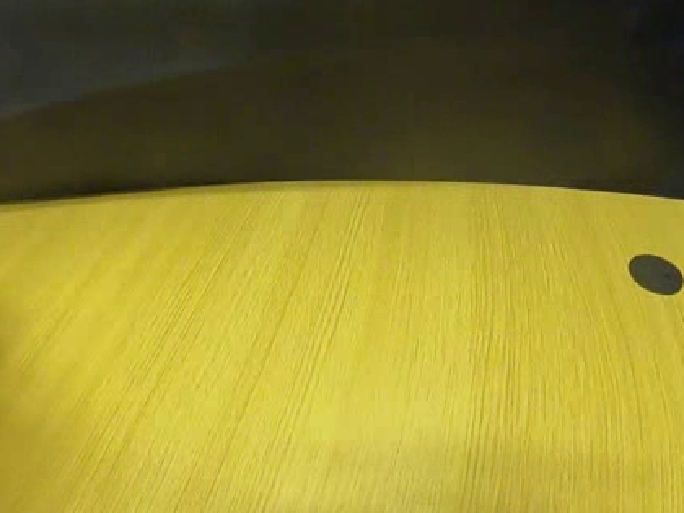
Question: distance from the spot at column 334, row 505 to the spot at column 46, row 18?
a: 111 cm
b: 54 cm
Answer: b

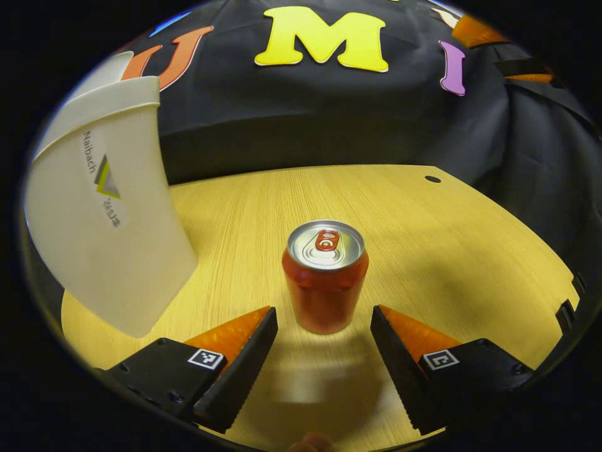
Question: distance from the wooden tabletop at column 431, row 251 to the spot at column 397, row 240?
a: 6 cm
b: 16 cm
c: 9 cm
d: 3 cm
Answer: a

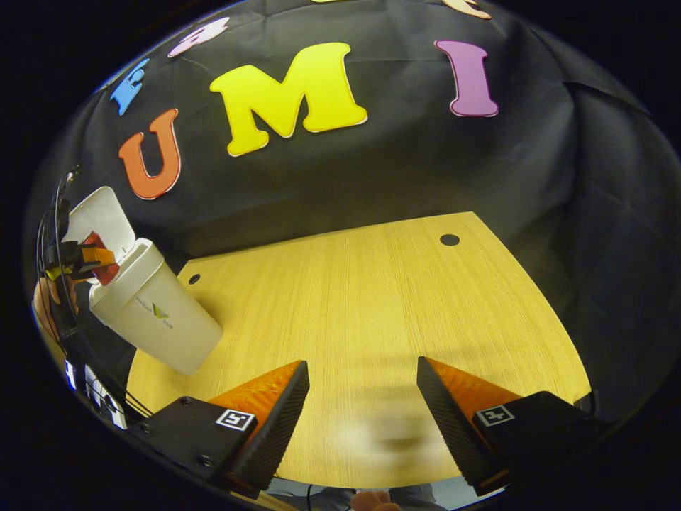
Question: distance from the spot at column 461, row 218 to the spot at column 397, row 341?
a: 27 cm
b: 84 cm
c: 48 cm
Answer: c

